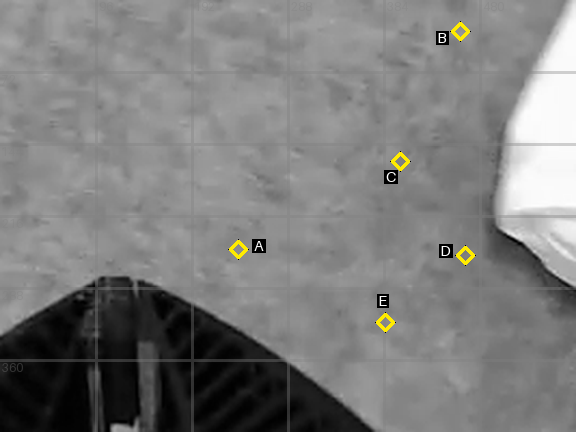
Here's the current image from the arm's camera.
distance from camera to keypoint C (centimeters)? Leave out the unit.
29.4
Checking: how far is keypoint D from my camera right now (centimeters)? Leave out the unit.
29.9
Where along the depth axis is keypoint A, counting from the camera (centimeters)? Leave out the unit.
28.6
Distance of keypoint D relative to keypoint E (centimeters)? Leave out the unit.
3.1
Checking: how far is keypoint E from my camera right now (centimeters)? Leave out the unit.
29.5
